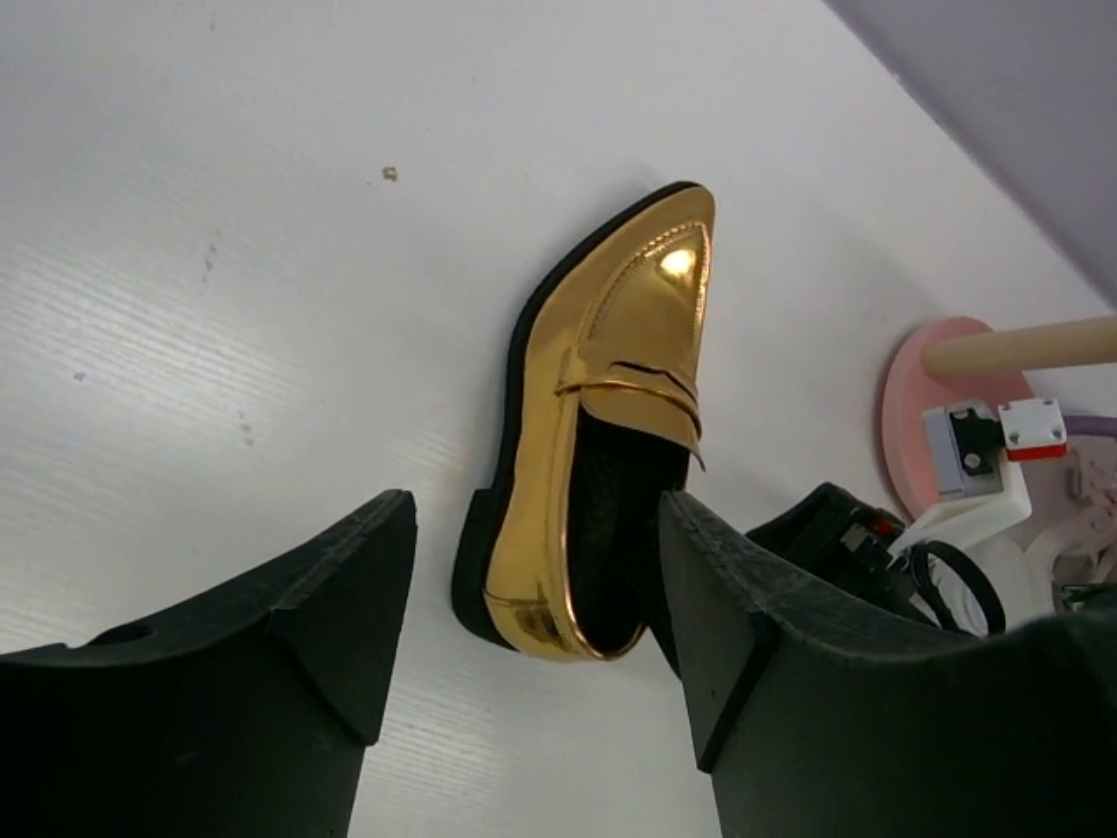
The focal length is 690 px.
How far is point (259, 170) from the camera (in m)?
0.328
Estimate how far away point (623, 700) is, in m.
0.423
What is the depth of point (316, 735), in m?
0.089
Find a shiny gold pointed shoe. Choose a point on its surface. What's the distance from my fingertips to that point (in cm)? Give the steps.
Where the fingertips would meet: pixel (536, 503), depth ≈ 14.9 cm
Shiny gold pointed shoe: pixel (603, 428), depth ≈ 33.6 cm
Ahead = object depth − fingertip depth = 33.6 − 14.9 = 18.7 cm
Right of the fingertips ≈ 2.5 cm
Down from the fingertips ≈ -1.6 cm
Straight-line distance = √(ahead² + right² + down²) = √(18.7² + 2.5² + (-1.6)²) = 18.9 cm
